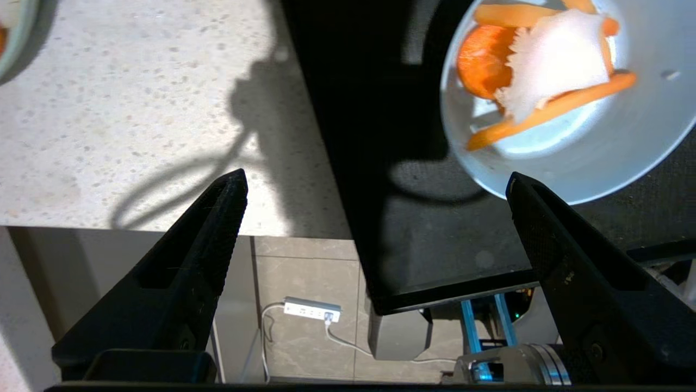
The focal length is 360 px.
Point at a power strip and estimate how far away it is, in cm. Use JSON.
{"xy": [312, 309], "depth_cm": 132.3}
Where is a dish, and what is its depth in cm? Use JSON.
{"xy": [590, 150], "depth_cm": 19.7}
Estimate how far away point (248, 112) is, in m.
0.225
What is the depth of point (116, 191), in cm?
25.0
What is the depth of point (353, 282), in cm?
130.1
